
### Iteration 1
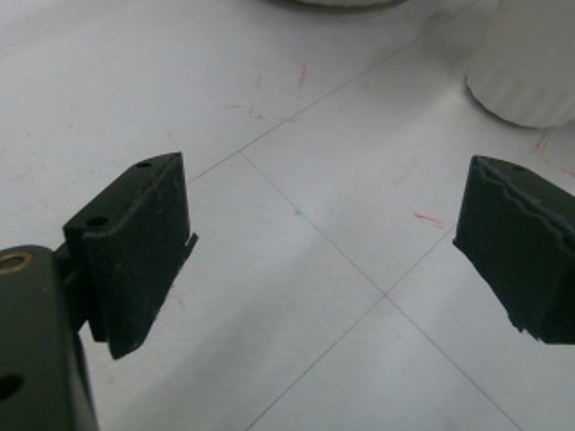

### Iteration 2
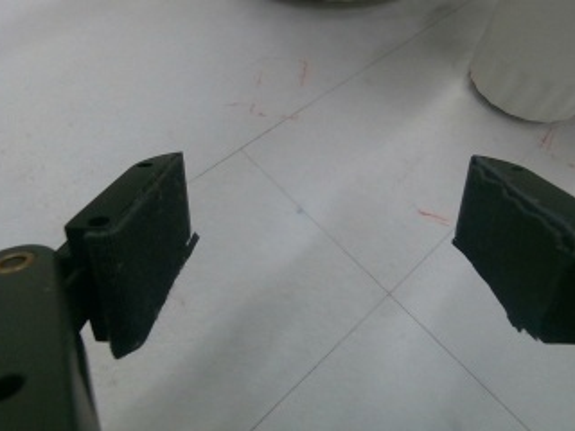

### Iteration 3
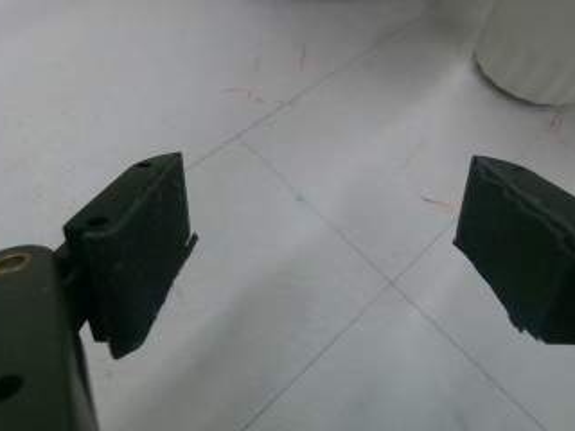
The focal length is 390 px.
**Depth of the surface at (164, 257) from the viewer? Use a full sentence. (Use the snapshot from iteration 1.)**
In camera coordinates, the surface at (164, 257) has a depth of 9.6 centimeters.

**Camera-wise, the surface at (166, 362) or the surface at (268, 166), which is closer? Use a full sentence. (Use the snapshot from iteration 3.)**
Looking at the surface at (166, 362) and the surface at (268, 166), the camera sits closer to the surface at (166, 362).

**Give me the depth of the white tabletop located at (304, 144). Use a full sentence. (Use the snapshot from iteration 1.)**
The range from the camera to the white tabletop located at (304, 144) is 19.0 centimeters.

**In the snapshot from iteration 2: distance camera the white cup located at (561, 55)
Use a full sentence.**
Measured from the camera, the white cup located at (561, 55) is 15.9 centimeters away.

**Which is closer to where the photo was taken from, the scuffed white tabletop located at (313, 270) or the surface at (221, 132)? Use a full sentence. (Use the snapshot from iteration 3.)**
The scuffed white tabletop located at (313, 270) and the surface at (221, 132) differ in depth, and the closer of them is the scuffed white tabletop located at (313, 270).

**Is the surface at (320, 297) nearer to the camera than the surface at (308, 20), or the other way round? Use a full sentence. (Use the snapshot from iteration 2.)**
Between the surface at (320, 297) and the surface at (308, 20), the nearer to the camera turns out to be the surface at (320, 297).

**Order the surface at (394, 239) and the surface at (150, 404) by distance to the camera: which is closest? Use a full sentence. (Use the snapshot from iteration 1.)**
Weighing the surface at (394, 239) against the surface at (150, 404) for camera distance, the nearer is the surface at (150, 404).

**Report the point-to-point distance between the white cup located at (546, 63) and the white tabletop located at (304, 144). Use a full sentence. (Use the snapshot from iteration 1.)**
The 3D distance between the white cup located at (546, 63) and the white tabletop located at (304, 144) comes to 11.2 centimeters.

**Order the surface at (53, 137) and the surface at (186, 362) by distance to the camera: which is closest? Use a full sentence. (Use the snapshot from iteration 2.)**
Looking at the surface at (53, 137) and the surface at (186, 362), the camera sits closer to the surface at (186, 362).

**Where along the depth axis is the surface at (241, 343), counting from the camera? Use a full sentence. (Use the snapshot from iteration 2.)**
From the look of it, the surface at (241, 343) is 14.1 centimeters from the camera.

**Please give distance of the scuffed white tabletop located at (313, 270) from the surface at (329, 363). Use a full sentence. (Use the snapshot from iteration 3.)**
The actual distance between the scuffed white tabletop located at (313, 270) and the surface at (329, 363) is close to 3.4 centimeters.

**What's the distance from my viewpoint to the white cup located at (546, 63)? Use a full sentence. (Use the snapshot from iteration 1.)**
From the look of it, the white cup located at (546, 63) is 16.5 centimeters from the camera.

